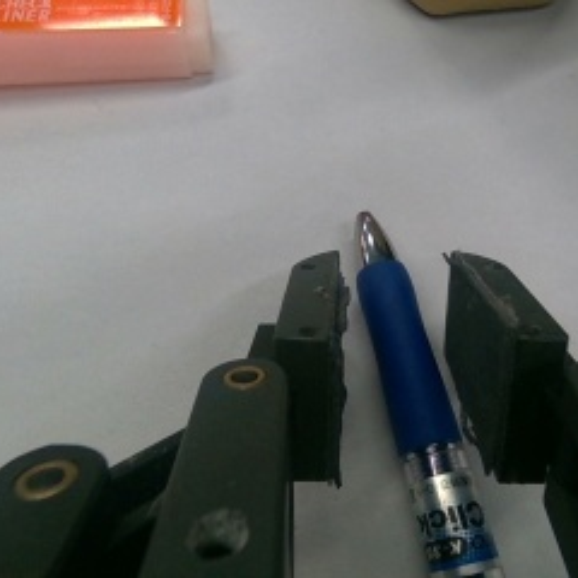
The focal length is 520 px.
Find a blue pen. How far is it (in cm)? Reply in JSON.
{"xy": [449, 521], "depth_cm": 8.5}
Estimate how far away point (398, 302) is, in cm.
10.5
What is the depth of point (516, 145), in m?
0.141
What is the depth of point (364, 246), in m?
0.115
